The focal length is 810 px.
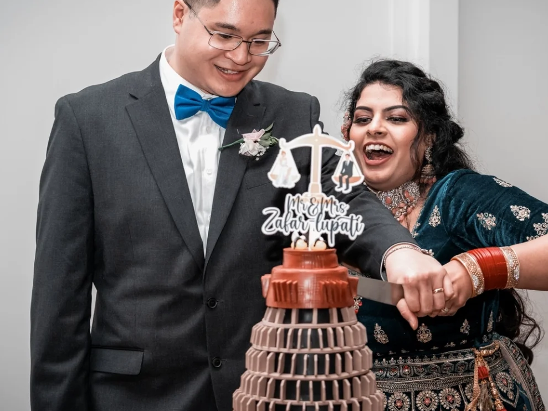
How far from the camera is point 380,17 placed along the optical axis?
3.38m

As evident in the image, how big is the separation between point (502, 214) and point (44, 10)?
1.83 meters

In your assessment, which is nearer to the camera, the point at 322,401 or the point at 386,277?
the point at 322,401

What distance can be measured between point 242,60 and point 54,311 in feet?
2.41

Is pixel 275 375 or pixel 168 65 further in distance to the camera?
pixel 168 65

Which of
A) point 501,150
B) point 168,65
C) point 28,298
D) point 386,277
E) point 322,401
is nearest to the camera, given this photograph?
point 322,401

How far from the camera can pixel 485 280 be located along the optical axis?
1837 millimetres

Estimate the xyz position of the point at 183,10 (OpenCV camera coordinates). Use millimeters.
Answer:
(-225, -487, 2028)

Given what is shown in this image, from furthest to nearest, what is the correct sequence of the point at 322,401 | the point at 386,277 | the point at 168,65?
the point at 168,65, the point at 386,277, the point at 322,401

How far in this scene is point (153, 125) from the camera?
6.49ft

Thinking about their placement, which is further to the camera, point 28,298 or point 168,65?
point 28,298

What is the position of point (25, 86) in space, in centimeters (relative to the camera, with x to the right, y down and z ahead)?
(-88, -42, 292)

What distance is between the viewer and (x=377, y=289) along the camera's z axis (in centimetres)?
164

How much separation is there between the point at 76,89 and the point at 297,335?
76.5 inches

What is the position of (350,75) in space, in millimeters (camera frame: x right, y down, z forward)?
(318, -543, 3342)

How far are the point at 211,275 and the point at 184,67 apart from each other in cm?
53

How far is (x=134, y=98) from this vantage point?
202 centimetres

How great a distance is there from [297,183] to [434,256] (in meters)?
0.41

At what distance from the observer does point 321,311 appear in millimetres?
1336

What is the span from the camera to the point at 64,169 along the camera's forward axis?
1929 mm

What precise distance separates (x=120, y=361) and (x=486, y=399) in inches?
35.6

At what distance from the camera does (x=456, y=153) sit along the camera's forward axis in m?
2.32

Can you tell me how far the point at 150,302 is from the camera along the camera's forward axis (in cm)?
191
